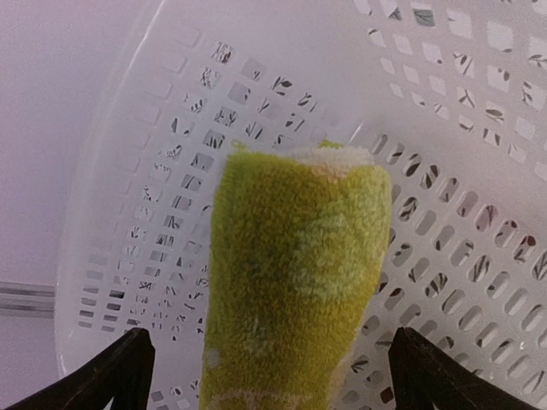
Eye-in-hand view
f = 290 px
<question>Retreating from the white perforated plastic basket at (433, 84): gripper down or up in the image?
A: down
B: up</question>
<answer>A</answer>
<question>Tell me if the white perforated plastic basket at (433, 84) is on the left or right side of the fingertips as seen in the image.
A: right
B: left</question>
<answer>A</answer>
<question>To reach the yellow-green towel at (301, 224), which vertical direction in the picture must the white perforated plastic basket at (433, 84) travel?
A: down
B: up</question>
<answer>A</answer>
<question>Imagine someone sliding the yellow-green towel at (301, 224) over to the white perforated plastic basket at (433, 84). Right or left, in the image?
A: left
B: right</question>
<answer>B</answer>
